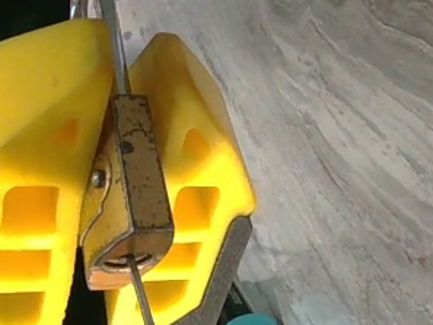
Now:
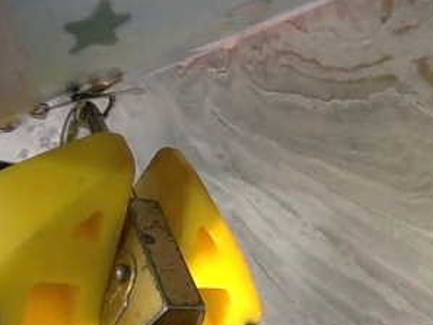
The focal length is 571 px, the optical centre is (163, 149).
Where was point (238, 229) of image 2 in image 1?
[307, 130]
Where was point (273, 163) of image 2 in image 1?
[369, 87]
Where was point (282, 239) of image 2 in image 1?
[357, 152]
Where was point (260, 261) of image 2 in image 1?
[325, 162]
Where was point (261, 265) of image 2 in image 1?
[325, 166]
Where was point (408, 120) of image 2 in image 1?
out of view
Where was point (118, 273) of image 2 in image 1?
moved
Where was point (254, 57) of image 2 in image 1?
out of view
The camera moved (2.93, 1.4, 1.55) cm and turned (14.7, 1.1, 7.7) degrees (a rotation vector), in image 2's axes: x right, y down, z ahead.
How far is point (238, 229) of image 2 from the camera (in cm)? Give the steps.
In image 1: (307, 130)
Lens distortion: small
With the camera's turn undone = (307, 130) rotated by (-14.7, -1.1, -7.7) degrees = (304, 259)
Parallax in x = 304 − 238 = 66 px
Pixels from centre = 304 − 163 = 141 px
Depth = (focal length × move right − pixels from centre × move ahead) / parallax = (571 × 2.93 − 141 × 1.55) / 66 = (1673.03 − 218.55) / 66 = 1454.48 / 66 = 22.0 cm
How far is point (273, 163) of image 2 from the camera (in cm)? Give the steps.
In image 1: (369, 87)
Lens distortion: small
With the camera's turn undone = (369, 87) rotated by (-14.7, -1.1, -7.7) degrees = (356, 208)
Parallax in x = 356 − 273 = 83 px
Pixels from centre = 356 − 163 = 193 px
Depth = (focal length × move right − pixels from centre × move ahead) / parallax = (571 × 2.93 − 193 × 1.55) / 83 = (1673.03 − 299.15) / 83 = 1373.88 / 83 = 16.6 cm
